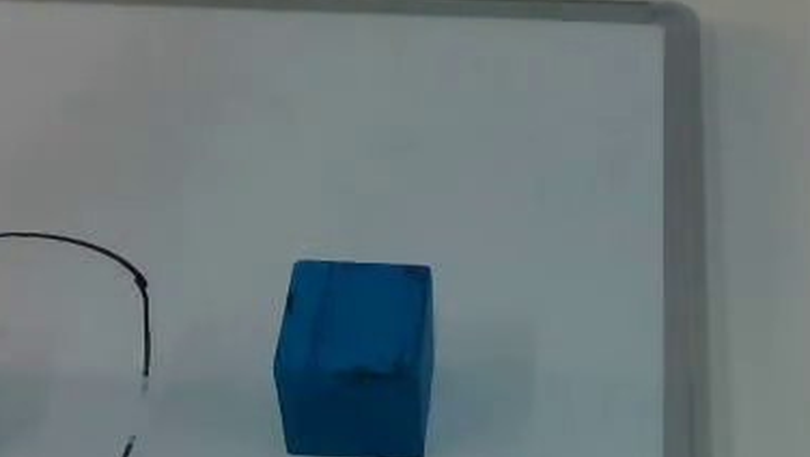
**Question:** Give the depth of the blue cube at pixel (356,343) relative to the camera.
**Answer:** Depth: 42.8 cm.

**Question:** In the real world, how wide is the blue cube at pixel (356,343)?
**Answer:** Roughly 5.2 cm.

